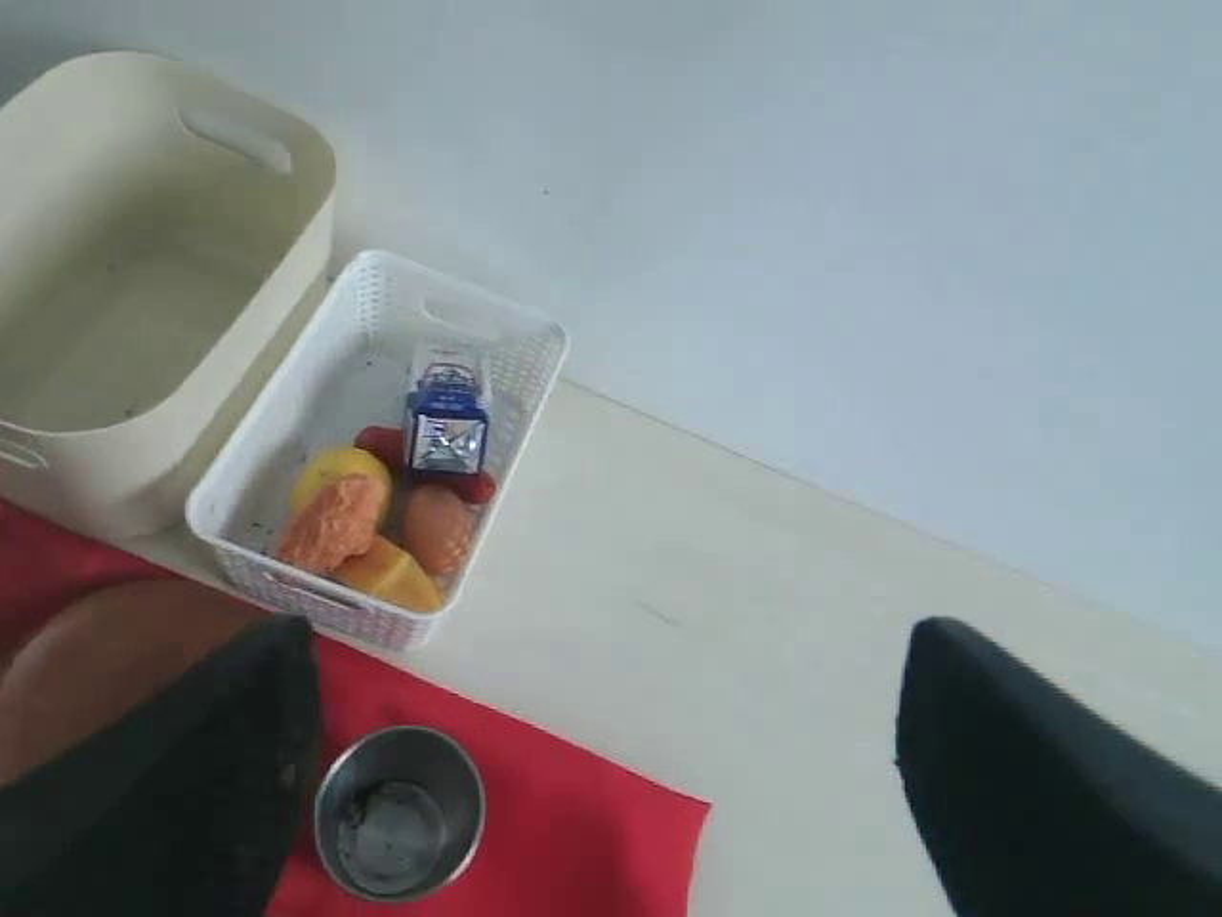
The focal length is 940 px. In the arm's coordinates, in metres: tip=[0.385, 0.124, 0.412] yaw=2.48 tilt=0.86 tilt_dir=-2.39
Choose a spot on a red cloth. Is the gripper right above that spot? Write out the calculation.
Red cloth: pixel (587, 839)
Where the gripper would land: (440, 864)
Offset right in the image ~ 0.078 m
Offset up in the image ~ 0.014 m
Image right, in the arm's axes = (cos(yaw), sin(yaw)) = (cos(2.48), sin(2.48)) = (-0.789, 0.614)
Image up, in the arm's axes = (-sin(yaw), cos(yaw)) = (-0.614, -0.789)
Move = offset right * image right + offset up * image up = 0.078 * (-0.789, 0.614) + 0.014 * (-0.614, -0.789) = (-0.070, 0.037) m
New position = tip + move = (0.385, 0.124) + (-0.070, 0.037) = (0.315, 0.161) m
Length of the move = sqrt((-0.070)**2 + 0.037**2) = 0.079 m
Lined up (within 0.02 m)? 0.079 >= 0.02, so no
